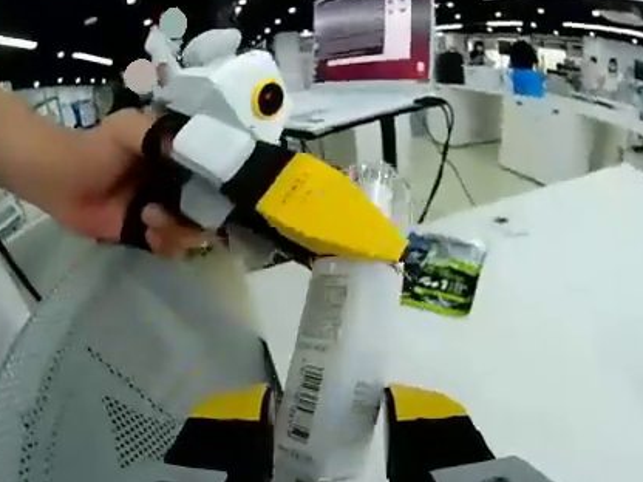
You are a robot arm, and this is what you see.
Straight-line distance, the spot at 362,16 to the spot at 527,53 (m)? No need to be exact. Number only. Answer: 4.5
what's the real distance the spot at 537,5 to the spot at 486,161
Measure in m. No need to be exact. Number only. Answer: 3.8
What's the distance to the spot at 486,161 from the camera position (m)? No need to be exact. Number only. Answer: 2.9
